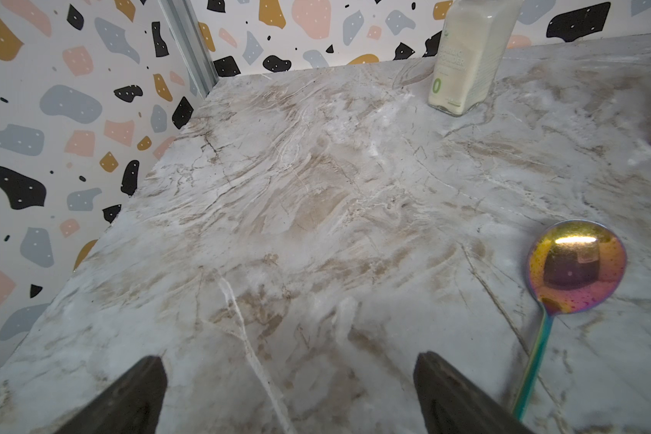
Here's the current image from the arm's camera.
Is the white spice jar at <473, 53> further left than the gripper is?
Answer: Nope
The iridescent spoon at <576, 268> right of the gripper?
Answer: Yep
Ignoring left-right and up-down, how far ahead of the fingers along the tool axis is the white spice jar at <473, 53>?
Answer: 19.3cm
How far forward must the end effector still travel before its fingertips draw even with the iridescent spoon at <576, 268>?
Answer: 5.6cm
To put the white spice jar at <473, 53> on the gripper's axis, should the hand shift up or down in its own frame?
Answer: Up
